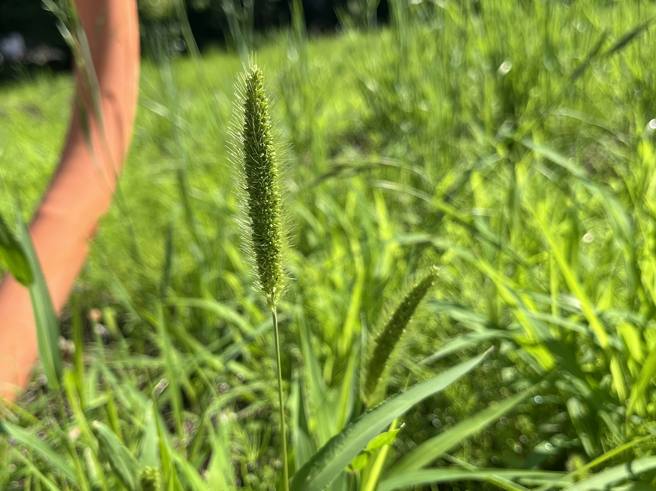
1. i need the depth for the green foxtail seed head @ [261, 186]
Answer in cm.
Looking through the camera, the green foxtail seed head @ [261, 186] is about 13.8cm away.
2. From where this photo was taken, how far away is the sunlit grass blade @ [42, 312]? Answer in cm.
The sunlit grass blade @ [42, 312] appears at a camera distance of 17.9cm.
3. Check the length of the green foxtail seed head @ [261, 186]. Answer in cm.
Taking its longest dimension, the green foxtail seed head @ [261, 186] measures about 6.0cm.
